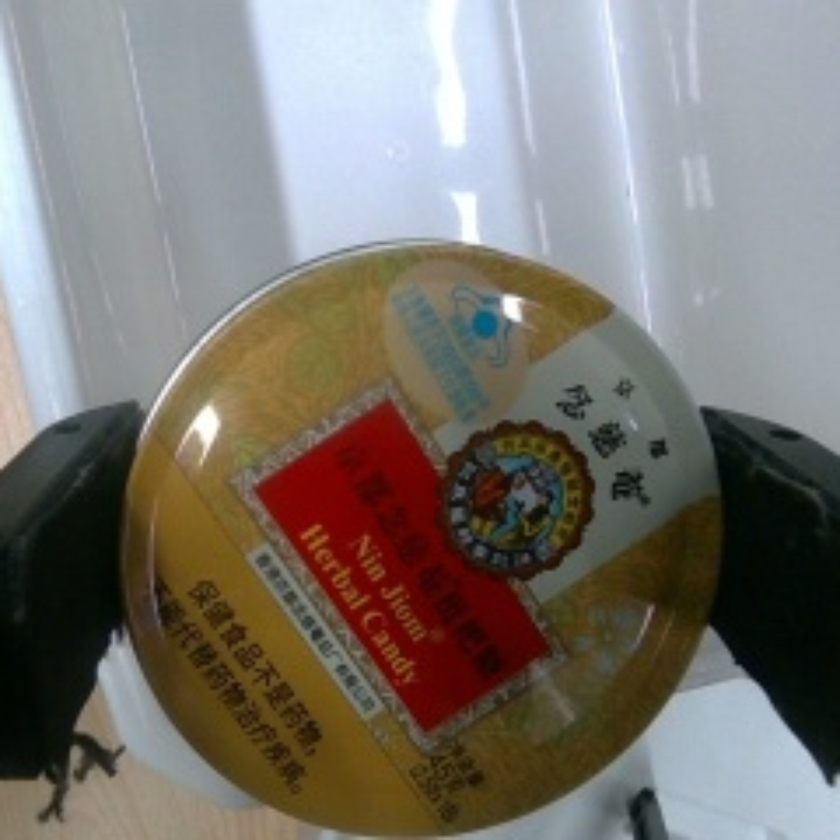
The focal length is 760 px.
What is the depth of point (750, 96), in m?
0.247
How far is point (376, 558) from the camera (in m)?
0.082
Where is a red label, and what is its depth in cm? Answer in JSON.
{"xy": [446, 631], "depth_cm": 8.3}
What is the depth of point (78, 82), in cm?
22.3
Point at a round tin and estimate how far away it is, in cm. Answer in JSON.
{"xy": [425, 516], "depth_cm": 8.2}
